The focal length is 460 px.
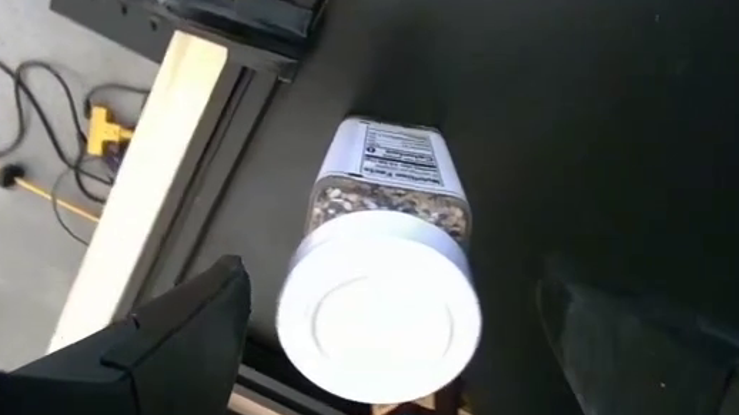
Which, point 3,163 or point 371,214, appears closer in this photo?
point 371,214

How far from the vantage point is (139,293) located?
0.21 metres

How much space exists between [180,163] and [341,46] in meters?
0.08

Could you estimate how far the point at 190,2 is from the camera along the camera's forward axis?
0.454ft

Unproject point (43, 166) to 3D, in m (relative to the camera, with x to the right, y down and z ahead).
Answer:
(-0.830, -0.105, 1.132)

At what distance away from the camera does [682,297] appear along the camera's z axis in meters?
0.21

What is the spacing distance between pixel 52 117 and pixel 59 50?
0.541 ft

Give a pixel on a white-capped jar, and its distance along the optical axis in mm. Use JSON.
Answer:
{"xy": [383, 280], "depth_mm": 92}

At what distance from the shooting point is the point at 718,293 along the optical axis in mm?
205

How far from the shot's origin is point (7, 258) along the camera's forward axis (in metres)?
1.23

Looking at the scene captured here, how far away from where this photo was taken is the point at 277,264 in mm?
212

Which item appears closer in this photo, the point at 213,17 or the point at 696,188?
the point at 213,17

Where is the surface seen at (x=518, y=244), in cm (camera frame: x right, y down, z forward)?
(6.3, 1.6, 20.0)

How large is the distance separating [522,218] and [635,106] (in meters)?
0.06

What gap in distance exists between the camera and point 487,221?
197mm

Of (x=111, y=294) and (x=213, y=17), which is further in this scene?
(x=111, y=294)

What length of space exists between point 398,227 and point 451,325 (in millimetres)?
23

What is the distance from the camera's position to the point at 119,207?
204mm
